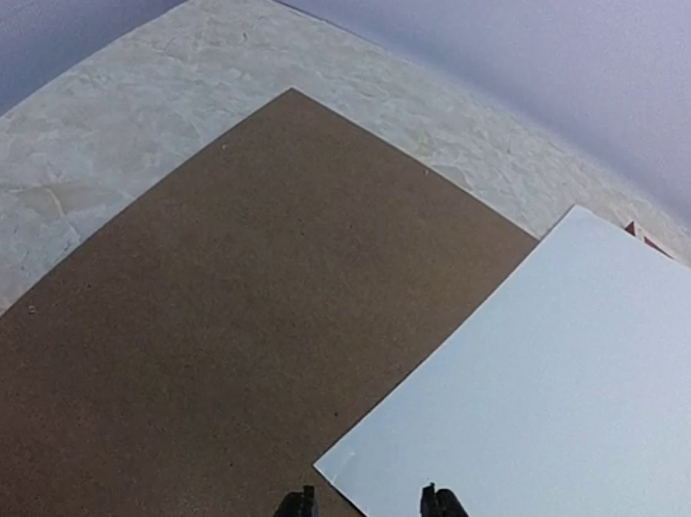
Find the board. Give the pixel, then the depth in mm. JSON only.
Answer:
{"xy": [195, 350], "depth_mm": 238}

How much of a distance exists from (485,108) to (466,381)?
369 millimetres

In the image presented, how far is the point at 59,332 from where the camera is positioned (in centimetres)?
21.5

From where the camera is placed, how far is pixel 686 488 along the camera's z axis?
0.282m

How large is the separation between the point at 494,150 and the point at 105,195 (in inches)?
14.47

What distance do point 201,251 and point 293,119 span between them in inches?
6.29

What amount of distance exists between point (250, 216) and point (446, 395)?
0.161 meters

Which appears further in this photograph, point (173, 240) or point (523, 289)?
point (523, 289)

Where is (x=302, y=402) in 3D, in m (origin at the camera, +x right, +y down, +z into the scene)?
(-0.022, 0.072, 0.242)

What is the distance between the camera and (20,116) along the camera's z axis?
11.60 inches

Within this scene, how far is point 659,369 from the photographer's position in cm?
35.3

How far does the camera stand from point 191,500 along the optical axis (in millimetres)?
191

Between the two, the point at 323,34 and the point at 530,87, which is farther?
the point at 530,87

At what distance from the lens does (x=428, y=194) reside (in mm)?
388

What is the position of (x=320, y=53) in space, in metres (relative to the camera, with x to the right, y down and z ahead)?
(-0.027, -0.213, 0.488)

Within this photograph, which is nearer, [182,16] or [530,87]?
[182,16]

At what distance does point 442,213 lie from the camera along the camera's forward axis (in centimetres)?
37.9

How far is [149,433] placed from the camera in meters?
0.204
